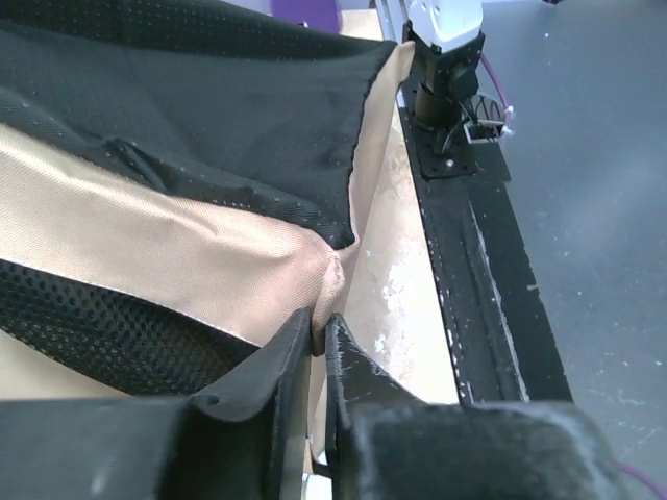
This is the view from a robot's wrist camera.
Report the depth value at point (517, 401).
40 cm.

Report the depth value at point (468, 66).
44 cm.

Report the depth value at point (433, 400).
41 cm.

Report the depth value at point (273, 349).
10 cm.

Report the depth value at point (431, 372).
42 cm.

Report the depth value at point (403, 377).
42 cm.

